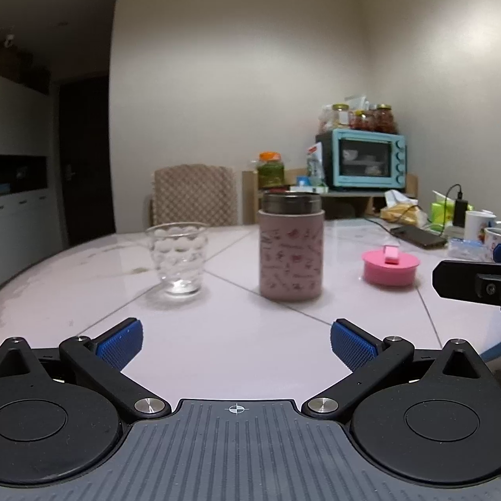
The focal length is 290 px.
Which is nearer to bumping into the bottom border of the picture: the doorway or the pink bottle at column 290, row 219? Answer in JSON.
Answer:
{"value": "the pink bottle"}
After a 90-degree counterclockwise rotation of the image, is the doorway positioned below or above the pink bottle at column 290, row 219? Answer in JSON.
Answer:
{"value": "below"}
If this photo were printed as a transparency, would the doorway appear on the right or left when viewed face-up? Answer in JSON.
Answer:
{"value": "left"}
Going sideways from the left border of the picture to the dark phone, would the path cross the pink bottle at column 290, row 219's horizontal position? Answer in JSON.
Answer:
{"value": "yes"}
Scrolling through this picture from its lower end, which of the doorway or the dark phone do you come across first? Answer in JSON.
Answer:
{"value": "the dark phone"}
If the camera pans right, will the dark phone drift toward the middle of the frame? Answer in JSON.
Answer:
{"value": "yes"}
